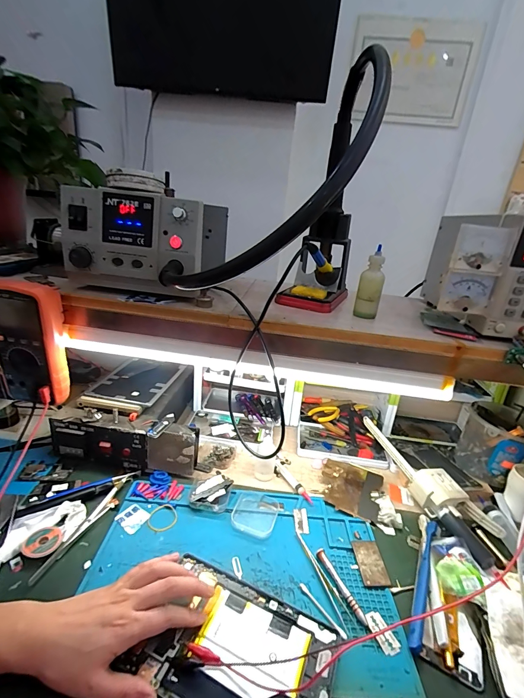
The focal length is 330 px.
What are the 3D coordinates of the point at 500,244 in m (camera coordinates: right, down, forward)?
(0.301, -0.132, 0.418)

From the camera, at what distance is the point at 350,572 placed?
1.439ft

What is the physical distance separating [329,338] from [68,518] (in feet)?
1.448

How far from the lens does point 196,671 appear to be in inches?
12.66

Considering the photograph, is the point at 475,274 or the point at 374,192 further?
the point at 374,192

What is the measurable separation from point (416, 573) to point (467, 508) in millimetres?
155

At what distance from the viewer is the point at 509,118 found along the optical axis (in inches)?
47.38

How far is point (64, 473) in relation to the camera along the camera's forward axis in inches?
21.29

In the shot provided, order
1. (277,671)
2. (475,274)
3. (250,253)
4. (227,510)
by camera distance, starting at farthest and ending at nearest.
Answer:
(227,510), (475,274), (277,671), (250,253)

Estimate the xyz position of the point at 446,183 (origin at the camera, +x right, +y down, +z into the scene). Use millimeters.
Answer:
(747, -670, 1340)

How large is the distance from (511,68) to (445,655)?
1.630m

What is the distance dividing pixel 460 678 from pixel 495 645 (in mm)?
54

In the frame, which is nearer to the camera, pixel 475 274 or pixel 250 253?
pixel 250 253

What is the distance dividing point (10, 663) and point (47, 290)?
0.393 meters

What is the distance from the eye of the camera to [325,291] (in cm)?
55.1

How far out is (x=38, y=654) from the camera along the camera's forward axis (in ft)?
0.969

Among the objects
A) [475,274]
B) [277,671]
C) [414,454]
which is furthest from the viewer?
[414,454]

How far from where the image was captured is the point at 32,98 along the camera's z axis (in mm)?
712

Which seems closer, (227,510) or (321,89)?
(227,510)

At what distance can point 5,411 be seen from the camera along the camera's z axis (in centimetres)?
59.0

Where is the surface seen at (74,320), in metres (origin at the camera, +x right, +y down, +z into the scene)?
(-0.274, -0.042, 0.485)

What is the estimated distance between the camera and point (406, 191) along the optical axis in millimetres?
1408

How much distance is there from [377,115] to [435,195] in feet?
4.402
